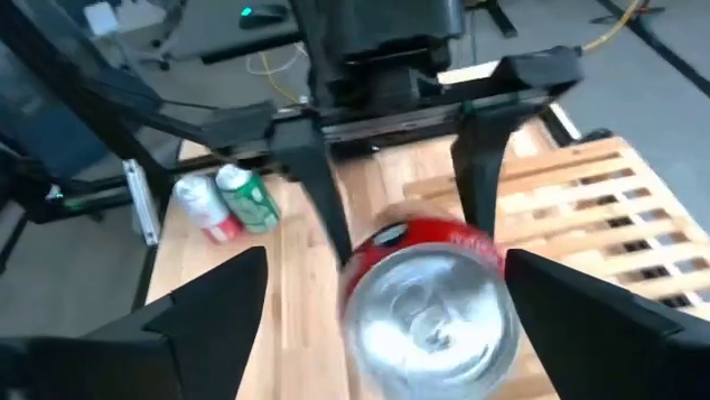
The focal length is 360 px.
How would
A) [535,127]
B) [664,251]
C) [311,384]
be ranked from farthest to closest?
[535,127] → [311,384] → [664,251]

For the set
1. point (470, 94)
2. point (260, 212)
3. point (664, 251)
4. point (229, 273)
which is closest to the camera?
point (229, 273)

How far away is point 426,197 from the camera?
0.405 m

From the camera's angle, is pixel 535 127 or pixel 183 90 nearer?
pixel 535 127

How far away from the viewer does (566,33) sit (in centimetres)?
212.8

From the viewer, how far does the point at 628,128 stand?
1.638 meters

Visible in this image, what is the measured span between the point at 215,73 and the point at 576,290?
281.7cm

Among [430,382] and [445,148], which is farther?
[445,148]

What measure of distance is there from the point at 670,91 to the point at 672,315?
228.2cm

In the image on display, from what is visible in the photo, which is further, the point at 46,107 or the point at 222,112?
the point at 46,107

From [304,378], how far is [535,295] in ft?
1.485

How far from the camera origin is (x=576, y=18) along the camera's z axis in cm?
219.8

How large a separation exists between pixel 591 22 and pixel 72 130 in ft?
9.187

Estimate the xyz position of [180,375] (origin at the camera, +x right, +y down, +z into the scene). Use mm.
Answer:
(-30, 31, 63)

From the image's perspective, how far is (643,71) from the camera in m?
1.831

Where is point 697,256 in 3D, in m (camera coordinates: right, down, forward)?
(0.302, 0.049, 0.312)

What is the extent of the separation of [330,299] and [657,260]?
38.5 centimetres

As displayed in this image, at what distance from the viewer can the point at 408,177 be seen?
0.641 m

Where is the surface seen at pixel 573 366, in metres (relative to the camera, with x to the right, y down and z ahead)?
(0.048, 0.036, 0.077)

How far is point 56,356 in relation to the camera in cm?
4.0

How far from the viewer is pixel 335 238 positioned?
7.24 inches

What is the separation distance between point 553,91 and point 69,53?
60.7cm

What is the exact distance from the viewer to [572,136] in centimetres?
60.5
